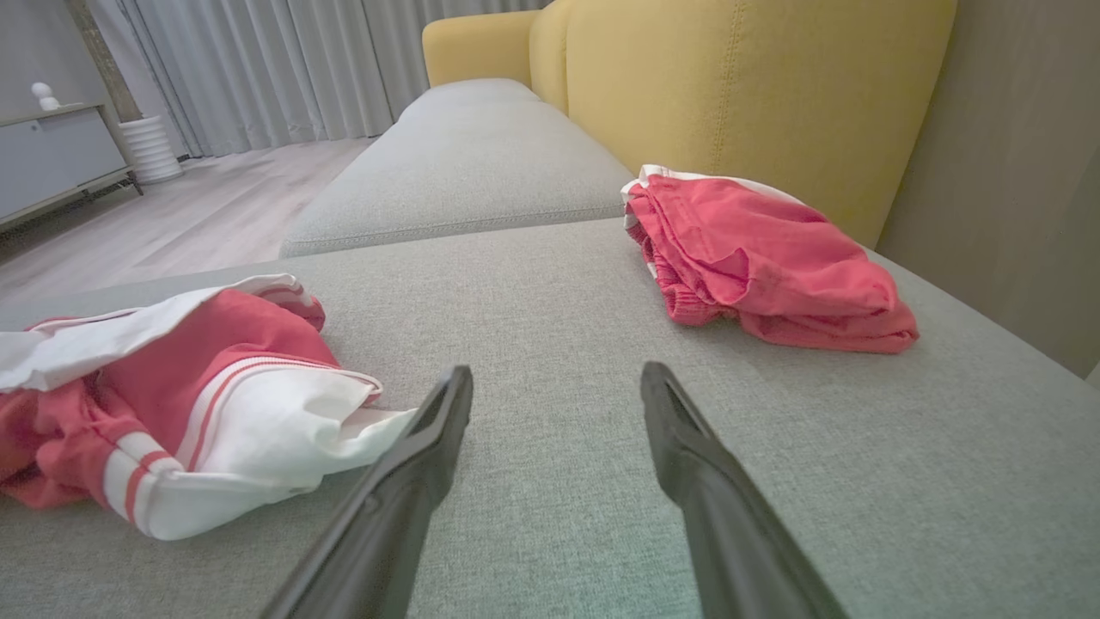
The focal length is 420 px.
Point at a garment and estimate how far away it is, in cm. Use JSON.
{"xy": [754, 263], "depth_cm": 20.3}
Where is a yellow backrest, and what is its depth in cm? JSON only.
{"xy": [769, 91], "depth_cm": 47.8}
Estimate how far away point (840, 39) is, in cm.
44.9
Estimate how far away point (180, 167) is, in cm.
288.7
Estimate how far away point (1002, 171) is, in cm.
45.2
